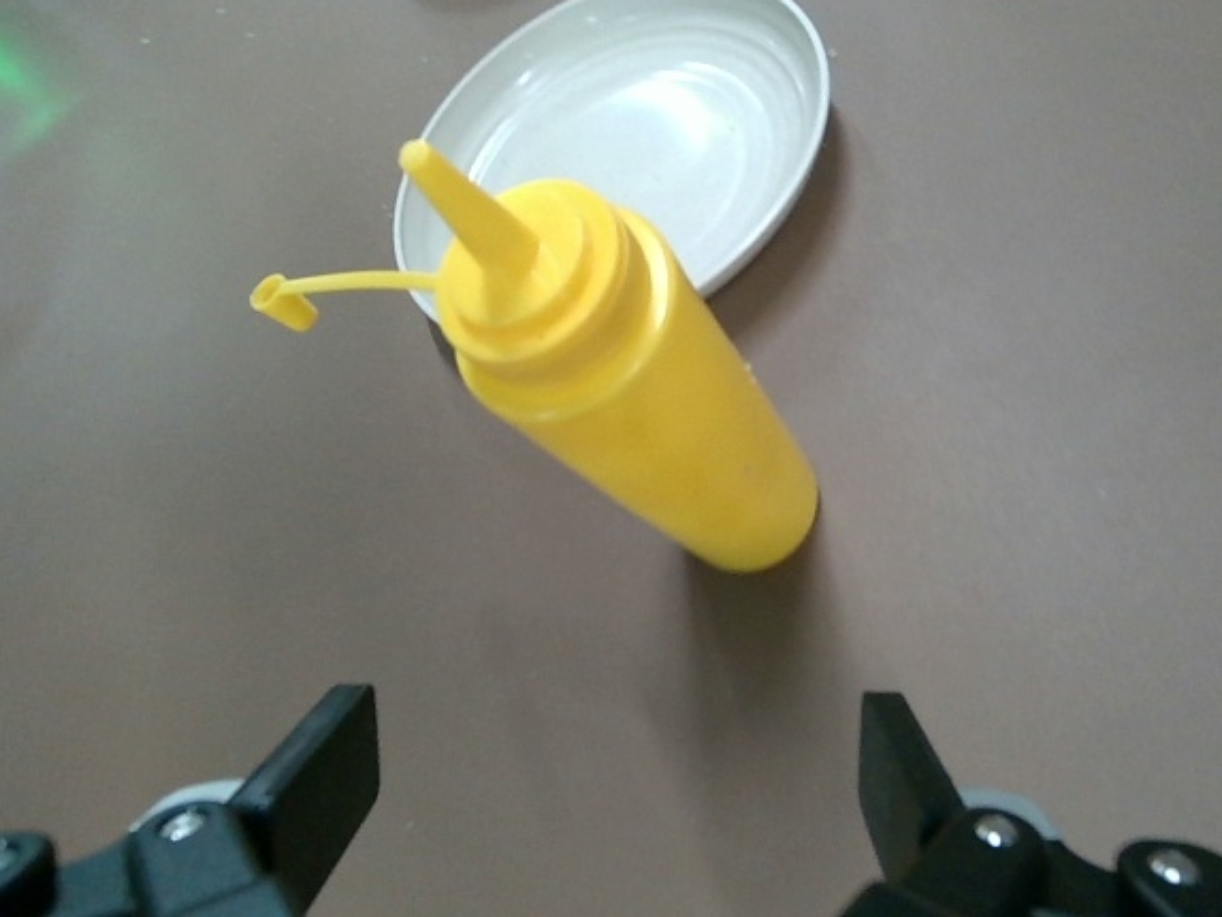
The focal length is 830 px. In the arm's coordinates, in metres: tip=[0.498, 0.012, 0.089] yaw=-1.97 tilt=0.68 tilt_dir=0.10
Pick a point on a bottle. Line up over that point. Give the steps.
Bottle: at (628, 382)
Spot straight below the gripper: (756, 744)
Offset right in the picture ~ 0.016 m (measured parallel to the ground, though from here the point appears left of the landing spot)
Offset up in the picture ~ 0.051 m
Picture right, in the arm's axes = (cos(yaw), sin(yaw)) = (cos(-1.97), sin(-1.97)) = (-0.389, -0.921)
Picture up, in the arm's axes = (-sin(yaw), cos(yaw)) = (0.921, -0.389)
Move = offset right * picture right + offset up * picture up = 0.016 * (-0.389, -0.921) + 0.051 * (0.921, -0.389) = (0.041, -0.035) m
New position = tip + move = (0.498, 0.012) + (0.041, -0.035) = (0.539, -0.023) m
Distance to move = sqrt(0.041**2 + (-0.035)**2) = 0.054 m
Lined up before the move (within 0.02 m)? 0.054 >= 0.02, so no
